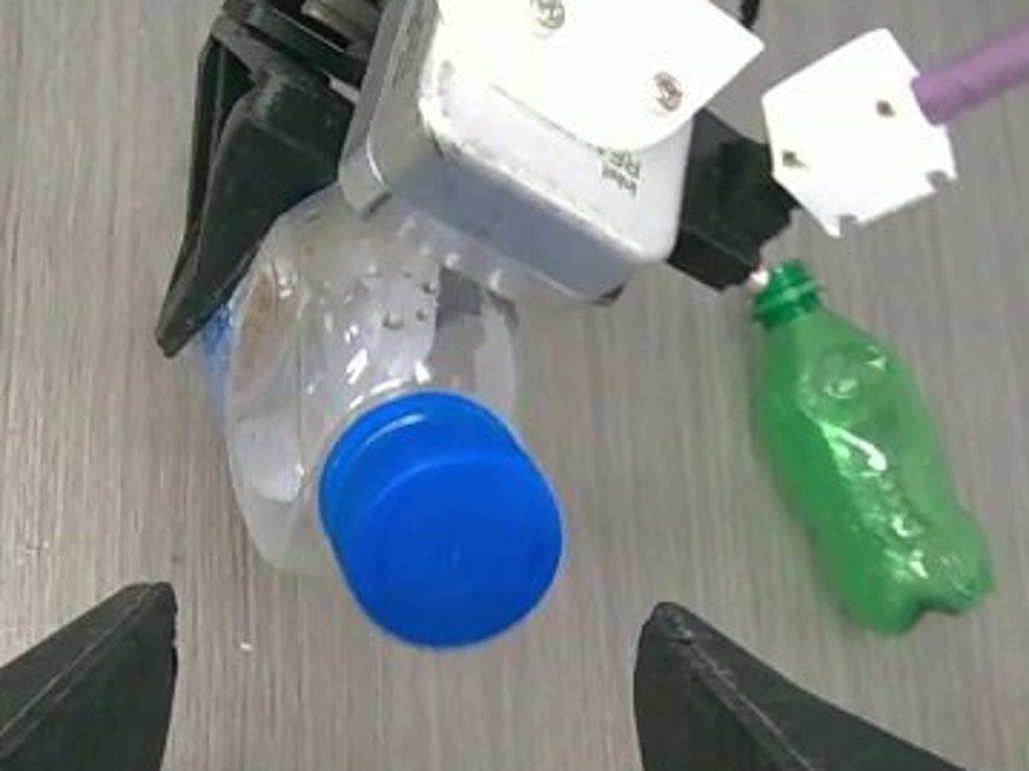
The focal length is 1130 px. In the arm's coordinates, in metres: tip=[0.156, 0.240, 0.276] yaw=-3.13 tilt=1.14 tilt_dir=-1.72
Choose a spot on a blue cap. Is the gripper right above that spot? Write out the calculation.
Blue cap: pixel (439, 523)
Going straight down, the gripper lands at: (399, 621)
Gap right in the picture ≈ 0.003 m
Gap up in the picture ≈ 0.012 m
Picture right, in the arm's axes = (cos(yaw), sin(yaw)) = (cos(-3.13), sin(-3.13)) = (-1.000, -0.012)
Picture up, in the arm's axes = (-sin(yaw), cos(yaw)) = (0.012, -1.000)
Move = gap right × picture right + gap up × picture up = 0.003 × (-1.000, -0.012) + 0.012 × (0.012, -1.000) = (-0.003, -0.012) m
New position = tip + move = (0.156, 0.240) + (-0.003, -0.012) = (0.153, 0.228) m
Distance to move = √((-0.003)² + (-0.012)²) = 0.012 m
Lined up (within 0.02 m)? 0.012 < 0.02, so yes
